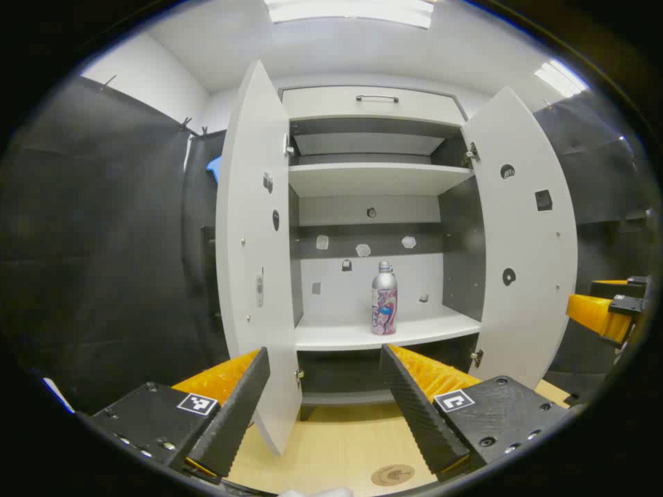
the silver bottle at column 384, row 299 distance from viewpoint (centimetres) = 47.6
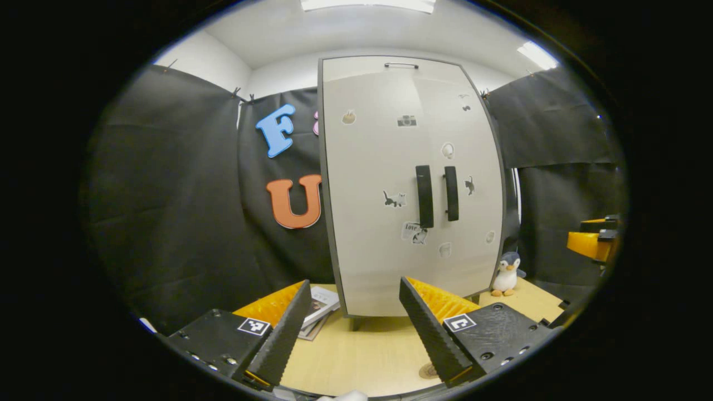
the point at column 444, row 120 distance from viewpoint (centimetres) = 34.7
